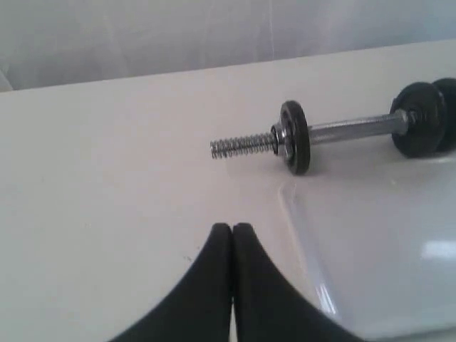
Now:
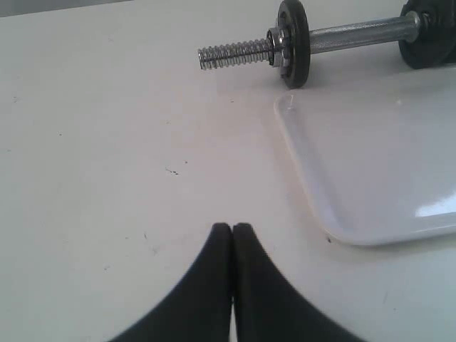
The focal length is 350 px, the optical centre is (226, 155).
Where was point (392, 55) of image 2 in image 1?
[385, 142]
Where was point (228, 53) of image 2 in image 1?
[236, 145]
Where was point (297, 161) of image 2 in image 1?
[301, 251]
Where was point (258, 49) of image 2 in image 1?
[264, 142]
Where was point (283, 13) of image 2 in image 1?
[285, 111]
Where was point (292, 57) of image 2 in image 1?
[294, 148]
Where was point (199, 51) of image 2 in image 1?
[211, 144]
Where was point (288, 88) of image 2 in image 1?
[293, 175]
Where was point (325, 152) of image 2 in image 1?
[326, 241]
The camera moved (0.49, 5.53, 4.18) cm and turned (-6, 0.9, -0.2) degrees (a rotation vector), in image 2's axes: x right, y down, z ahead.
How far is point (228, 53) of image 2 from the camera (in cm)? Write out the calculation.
Match in image 1: (236, 145)
Lens distortion: small
Corrected for the turn = (236, 145) rotated by (6, -0.9, 0.2) degrees = (231, 108)
Parallax in y = 108 - 53 = 55 px
Pixels from centre = 108 - 155 = -47 px
Depth = (focal length * move down - pixels from centre * move ahead) / parallax = (350 * 5.53 - (-47) * 4.18) / 55 = (1935.5 - (-196.46)) / 55 = 2131.96 / 55 = 38.8 cm
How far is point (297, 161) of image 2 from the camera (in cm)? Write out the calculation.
Match in image 1: (301, 251)
Lens distortion: small
Corrected for the turn = (301, 251) rotated by (6, -0.9, 0.2) degrees = (293, 213)
Parallax in y = 213 - 161 = 52 px
Pixels from centre = 213 - 155 = 58 px
Depth = (focal length * move down - pixels from centre * move ahead) / parallax = (350 * 5.53 - 58 * 4.18) / 52 = (1935.5 - 242.44) / 52 = 1693.06 / 52 = 32.6 cm
